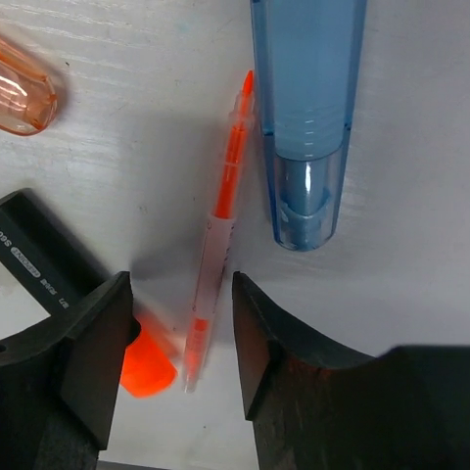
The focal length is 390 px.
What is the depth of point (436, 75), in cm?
10.7
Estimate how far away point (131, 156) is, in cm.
12.5
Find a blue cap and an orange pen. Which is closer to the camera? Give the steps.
Blue cap: at (307, 39), depth: about 9.1 cm
Orange pen: at (220, 222), depth: about 13.5 cm
Comparison: 9.1 < 13.5
Closer to the camera: blue cap
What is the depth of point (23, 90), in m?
0.10
